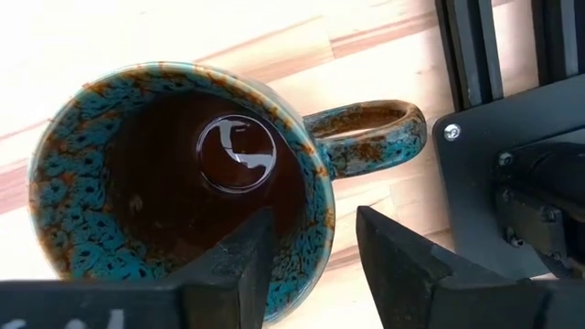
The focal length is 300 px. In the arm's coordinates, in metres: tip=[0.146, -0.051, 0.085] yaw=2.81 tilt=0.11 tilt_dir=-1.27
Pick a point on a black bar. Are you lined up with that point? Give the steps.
Black bar: pixel (466, 15)
Spot straight below the gripper: (319, 215)
Offset right in the image ≈ 0.088 m
Offset up in the image ≈ 0.086 m
Image right, in the arm's axes = (cos(yaw), sin(yaw)) = (cos(2.81), sin(2.81)) = (-0.946, 0.326)
Image up, in the arm's axes = (-sin(yaw), cos(yaw)) = (-0.326, -0.946)
Move = offset right * image right + offset up * image up = 0.088 * (-0.946, 0.326) + 0.086 * (-0.326, -0.946) = (-0.111, -0.053) m
New position = tip + move = (0.146, -0.051) + (-0.111, -0.053) = (0.035, -0.104) m
Distance to move = sqrt((-0.111)^2 + (-0.053)^2) = 0.123 m
Lined up (within 0.02 m)? 0.123 >= 0.02, so no
